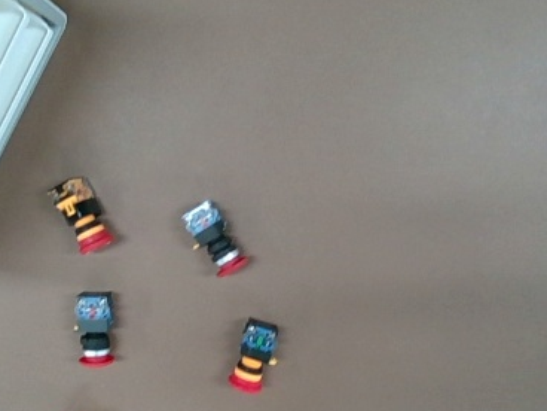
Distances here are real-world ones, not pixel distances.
distance point (431, 118) to point (204, 82) - 9.4 inches
camera-to-point (204, 82) distance - 23.8 inches
sensor-to-point (413, 347) distance - 25.4 inches
camera-to-point (433, 85) distance - 24.4 inches
